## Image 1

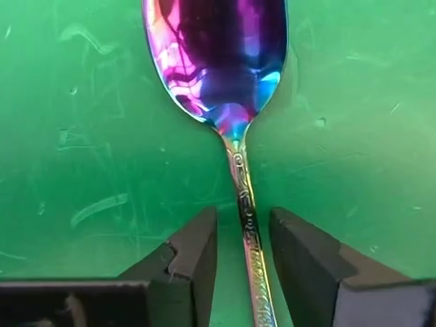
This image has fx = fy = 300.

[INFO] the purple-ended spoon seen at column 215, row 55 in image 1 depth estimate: 9.6 centimetres
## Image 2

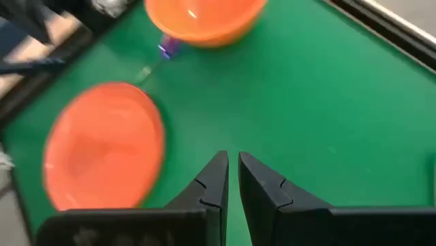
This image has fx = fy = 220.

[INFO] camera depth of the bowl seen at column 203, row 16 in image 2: 43.1 centimetres
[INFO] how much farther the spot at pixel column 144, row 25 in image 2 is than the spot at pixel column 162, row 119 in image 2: 7.5 centimetres
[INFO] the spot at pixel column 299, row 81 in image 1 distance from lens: 10.5 centimetres
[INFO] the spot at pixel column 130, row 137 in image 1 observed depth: 10.6 centimetres
